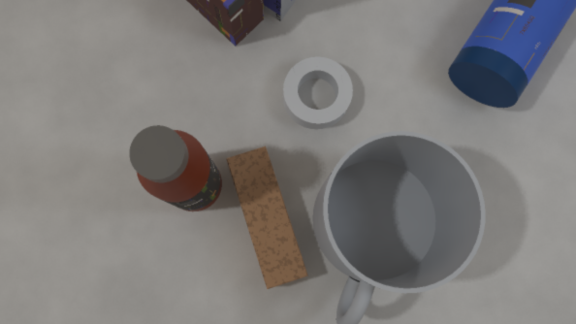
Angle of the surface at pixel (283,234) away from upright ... 90 deg
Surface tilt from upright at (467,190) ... 0 deg
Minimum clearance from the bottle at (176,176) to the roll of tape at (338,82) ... 2.8 inches
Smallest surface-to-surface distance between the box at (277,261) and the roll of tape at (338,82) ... 1.4 inches
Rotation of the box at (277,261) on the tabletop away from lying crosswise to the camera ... 72 deg
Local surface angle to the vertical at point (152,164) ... 90 deg
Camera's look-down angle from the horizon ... 80 deg
